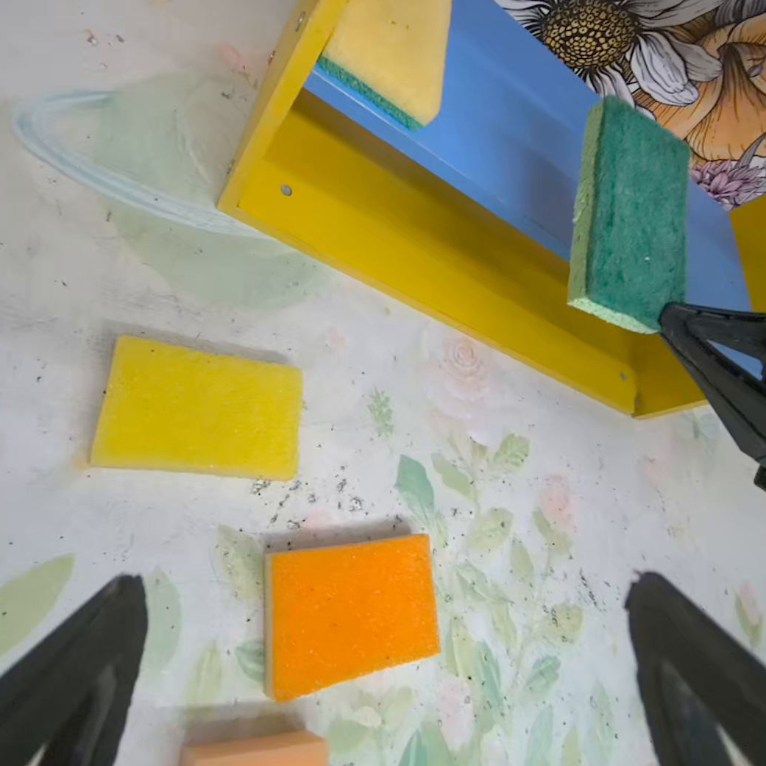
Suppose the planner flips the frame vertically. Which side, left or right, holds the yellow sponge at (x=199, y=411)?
Left.
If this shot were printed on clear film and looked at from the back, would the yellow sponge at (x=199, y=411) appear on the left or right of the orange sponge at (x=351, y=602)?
Right.
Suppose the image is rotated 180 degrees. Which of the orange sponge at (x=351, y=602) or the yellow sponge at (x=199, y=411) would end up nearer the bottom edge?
The yellow sponge.
